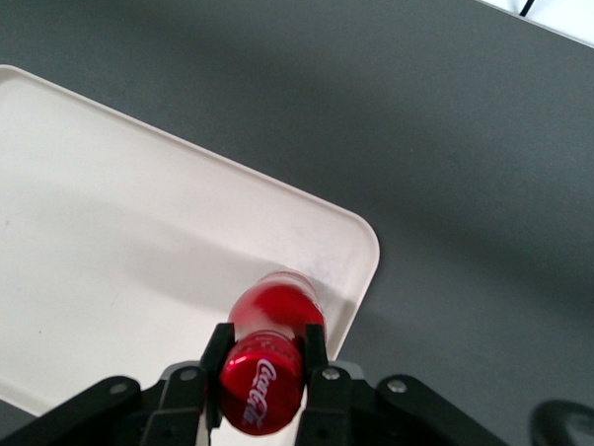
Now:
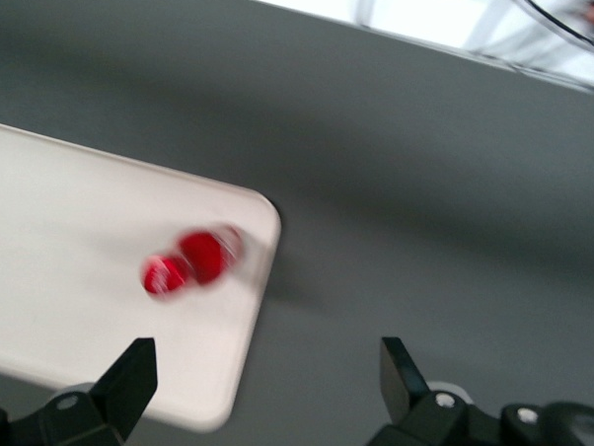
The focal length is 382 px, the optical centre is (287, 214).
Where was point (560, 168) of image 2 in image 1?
out of view
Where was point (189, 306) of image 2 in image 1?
hidden
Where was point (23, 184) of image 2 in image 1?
[51, 156]
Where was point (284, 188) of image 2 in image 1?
[391, 214]
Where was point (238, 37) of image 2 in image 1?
[361, 7]
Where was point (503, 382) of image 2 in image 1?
out of view
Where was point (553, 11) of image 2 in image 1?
out of view
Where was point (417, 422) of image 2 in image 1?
on the gripper
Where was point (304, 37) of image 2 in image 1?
[448, 20]
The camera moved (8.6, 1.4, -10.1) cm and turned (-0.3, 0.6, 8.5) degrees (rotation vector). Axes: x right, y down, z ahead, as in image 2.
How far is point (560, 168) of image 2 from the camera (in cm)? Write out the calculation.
In image 1: out of view, so can't triangulate
Depth by eye ≈ 40.8 cm
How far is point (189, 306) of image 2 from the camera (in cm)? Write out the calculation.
In image 1: hidden, so can't triangulate
Depth by eye ≈ 42.7 cm
